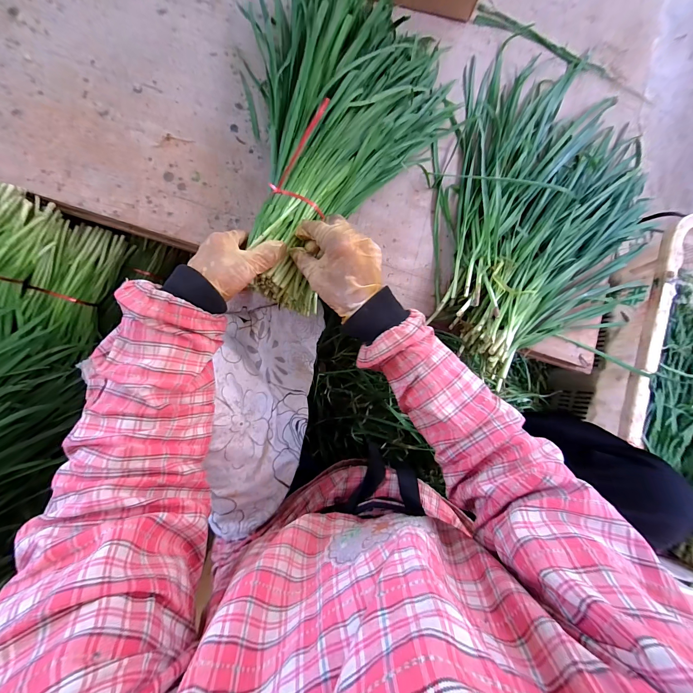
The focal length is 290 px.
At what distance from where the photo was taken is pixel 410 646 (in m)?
0.123

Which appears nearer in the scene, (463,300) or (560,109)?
(463,300)

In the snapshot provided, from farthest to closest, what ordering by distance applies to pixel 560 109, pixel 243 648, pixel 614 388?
pixel 614 388
pixel 560 109
pixel 243 648

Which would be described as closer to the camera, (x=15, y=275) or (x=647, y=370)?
(x=15, y=275)

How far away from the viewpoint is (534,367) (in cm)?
71.9

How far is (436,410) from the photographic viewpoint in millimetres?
281

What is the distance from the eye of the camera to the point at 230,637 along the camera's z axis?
0.605 ft

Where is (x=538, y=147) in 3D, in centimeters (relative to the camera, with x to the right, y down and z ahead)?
(30.8, -31.9, 46.7)

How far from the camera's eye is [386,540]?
23.4cm

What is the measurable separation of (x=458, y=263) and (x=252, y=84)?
1.329 feet

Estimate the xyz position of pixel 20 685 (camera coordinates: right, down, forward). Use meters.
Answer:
(-0.168, 0.174, 0.150)

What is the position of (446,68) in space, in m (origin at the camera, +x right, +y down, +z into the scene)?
(0.163, -0.457, 0.478)

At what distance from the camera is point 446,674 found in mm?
110

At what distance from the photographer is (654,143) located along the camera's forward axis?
0.945 metres

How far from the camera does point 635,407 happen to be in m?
0.489

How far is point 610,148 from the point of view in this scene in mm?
488

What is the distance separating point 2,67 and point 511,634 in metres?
0.838

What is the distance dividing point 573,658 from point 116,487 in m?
0.321

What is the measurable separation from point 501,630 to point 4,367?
578 millimetres

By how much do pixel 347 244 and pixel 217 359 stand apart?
0.202 meters

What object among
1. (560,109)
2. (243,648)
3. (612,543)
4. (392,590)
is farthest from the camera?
(560,109)

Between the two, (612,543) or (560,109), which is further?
(560,109)

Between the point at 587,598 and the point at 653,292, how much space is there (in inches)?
23.83
